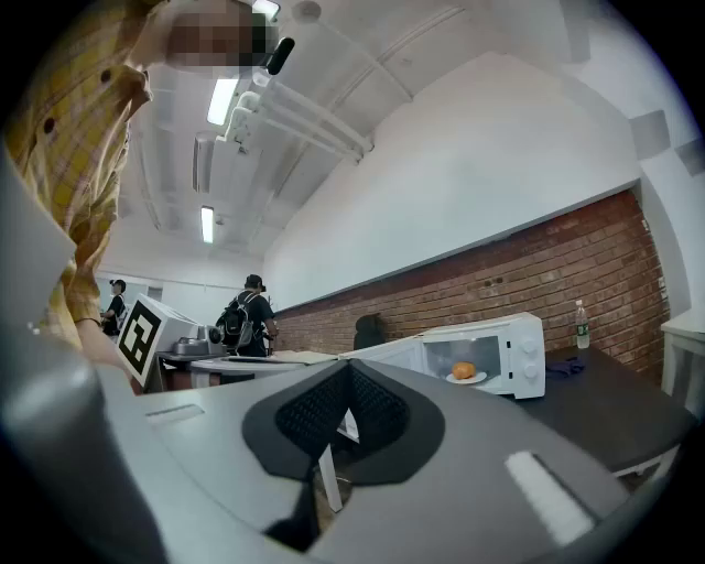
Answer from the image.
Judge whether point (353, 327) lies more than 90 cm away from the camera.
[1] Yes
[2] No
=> [1]
